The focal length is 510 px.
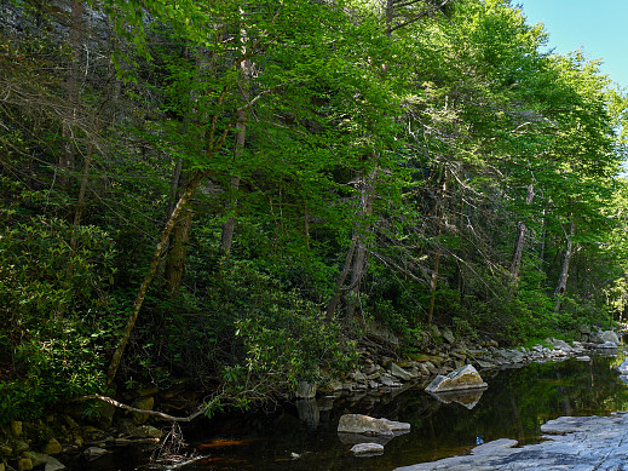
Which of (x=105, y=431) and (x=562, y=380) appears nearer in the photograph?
(x=105, y=431)

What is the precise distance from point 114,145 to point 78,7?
543 centimetres

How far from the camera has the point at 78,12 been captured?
12943 millimetres

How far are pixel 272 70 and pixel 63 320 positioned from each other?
17.6 feet

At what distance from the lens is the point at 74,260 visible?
822cm

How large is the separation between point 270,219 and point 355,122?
10.8ft

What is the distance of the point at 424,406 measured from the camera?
39.4 feet

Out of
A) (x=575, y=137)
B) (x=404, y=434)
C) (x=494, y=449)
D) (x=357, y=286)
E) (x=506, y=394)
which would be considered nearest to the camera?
(x=494, y=449)

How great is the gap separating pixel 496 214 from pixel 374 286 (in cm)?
577

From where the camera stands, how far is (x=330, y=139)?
1072 centimetres

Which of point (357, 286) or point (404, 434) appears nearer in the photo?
point (404, 434)

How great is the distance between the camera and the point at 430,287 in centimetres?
1970

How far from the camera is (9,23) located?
1458cm

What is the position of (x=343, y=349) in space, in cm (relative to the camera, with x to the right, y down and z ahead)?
(84, 319, 1429)

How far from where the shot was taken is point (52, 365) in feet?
25.2

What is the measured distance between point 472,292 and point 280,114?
13.6m

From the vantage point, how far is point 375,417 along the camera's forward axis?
10.8m

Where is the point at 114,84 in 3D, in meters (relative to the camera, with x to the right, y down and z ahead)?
(-4.49, -3.44, 12.33)

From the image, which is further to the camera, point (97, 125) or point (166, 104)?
point (166, 104)

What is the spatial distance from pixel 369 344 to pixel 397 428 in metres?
7.82

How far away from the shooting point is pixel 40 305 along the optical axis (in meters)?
7.41

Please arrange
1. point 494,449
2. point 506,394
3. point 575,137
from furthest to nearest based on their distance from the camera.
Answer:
1. point 575,137
2. point 506,394
3. point 494,449

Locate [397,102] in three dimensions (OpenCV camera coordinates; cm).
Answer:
(183, -289, 1105)
